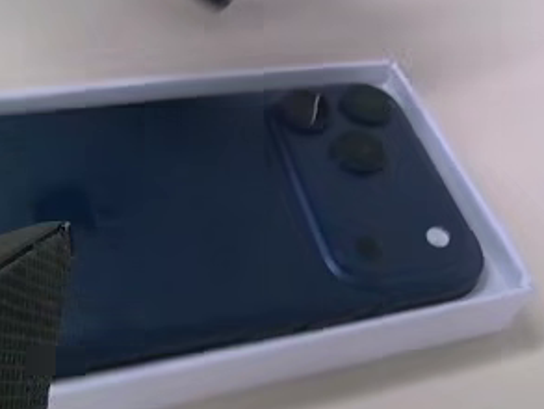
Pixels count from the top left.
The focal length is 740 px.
I'm trying to tell which is farther from the camera, the surface at (320, 263) or the surface at (275, 118).
the surface at (275, 118)
Checking: how far is the surface at (233, 378) from my camera right now?
7 inches
What distance separates the surface at (500, 367) from the camera?
7 inches
What's the range from the camera to the surface at (478, 369)?
7 inches
What's the camera's distance to the surface at (260, 216)?
8 inches
What is the distance between the camera and the surface at (121, 361)?
6 inches
If you stretched a string from the surface at (121, 361) straight to the surface at (260, 216), how long would it be?
2 inches
